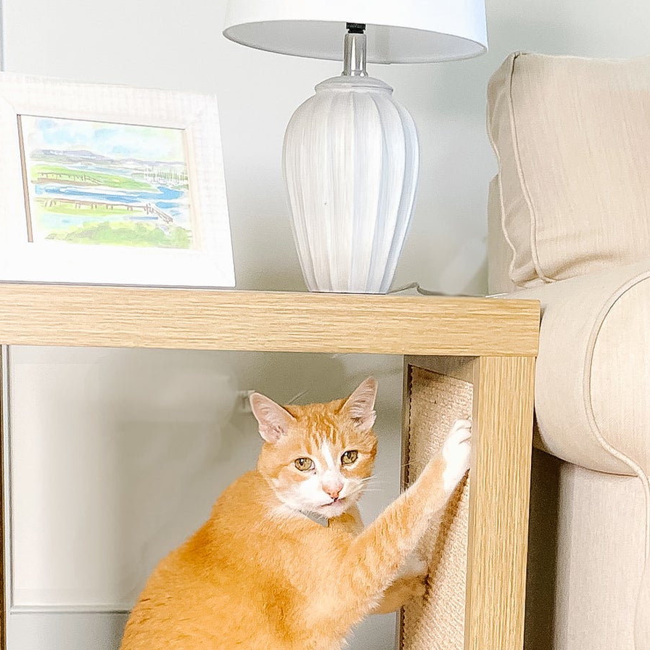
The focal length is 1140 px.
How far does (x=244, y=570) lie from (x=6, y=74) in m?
0.56

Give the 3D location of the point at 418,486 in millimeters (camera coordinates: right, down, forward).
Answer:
(92, 159, 1105)

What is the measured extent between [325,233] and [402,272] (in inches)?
24.4

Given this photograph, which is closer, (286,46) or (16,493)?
(286,46)

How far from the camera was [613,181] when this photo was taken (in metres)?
1.39

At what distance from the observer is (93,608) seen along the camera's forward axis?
180 centimetres

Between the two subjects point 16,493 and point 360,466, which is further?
point 16,493

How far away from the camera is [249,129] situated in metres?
1.82

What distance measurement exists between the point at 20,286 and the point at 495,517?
0.48 meters

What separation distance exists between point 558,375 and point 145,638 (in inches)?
20.2

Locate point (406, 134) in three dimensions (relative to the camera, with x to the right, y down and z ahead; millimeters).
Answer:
(90, -207, 1274)

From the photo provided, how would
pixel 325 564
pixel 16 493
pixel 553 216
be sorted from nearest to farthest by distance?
pixel 325 564 < pixel 553 216 < pixel 16 493

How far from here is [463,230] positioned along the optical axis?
188 cm

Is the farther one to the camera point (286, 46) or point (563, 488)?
point (286, 46)

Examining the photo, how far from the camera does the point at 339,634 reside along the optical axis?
3.75 ft

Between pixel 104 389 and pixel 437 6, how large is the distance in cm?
86

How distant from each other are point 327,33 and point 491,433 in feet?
2.13

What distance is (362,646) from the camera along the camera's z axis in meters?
1.85

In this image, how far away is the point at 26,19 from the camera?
1.79 metres

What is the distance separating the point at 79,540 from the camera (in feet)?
5.93

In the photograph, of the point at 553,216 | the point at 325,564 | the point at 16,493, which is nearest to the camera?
the point at 325,564

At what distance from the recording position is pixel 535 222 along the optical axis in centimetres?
140

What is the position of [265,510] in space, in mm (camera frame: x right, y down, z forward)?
(-64, 198, 1202)
